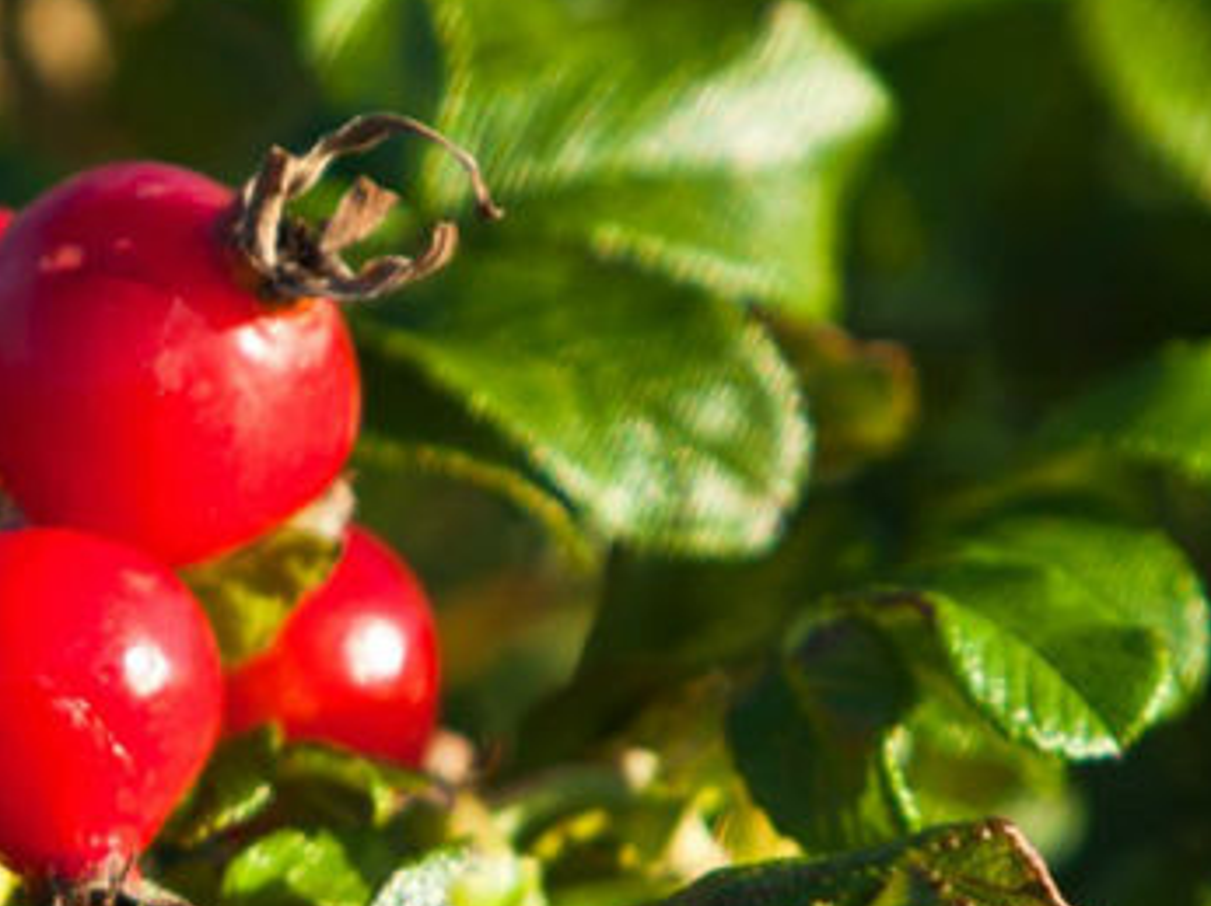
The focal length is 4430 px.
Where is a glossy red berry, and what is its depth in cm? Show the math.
Pixel: (152, 369)
Edge pixels: (1, 236), (302, 505)
Span in the image = sqrt((302 - 1)^2 + (505 - 236)^2) = 404 px
Physical span ≈ 2.5 cm
Distance from the camera = focal length * physical span / span in the image = 4430 * 2.5 / 404 = 27.4 cm
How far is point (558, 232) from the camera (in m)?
0.314
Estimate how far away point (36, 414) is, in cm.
27.5
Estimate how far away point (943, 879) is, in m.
0.254
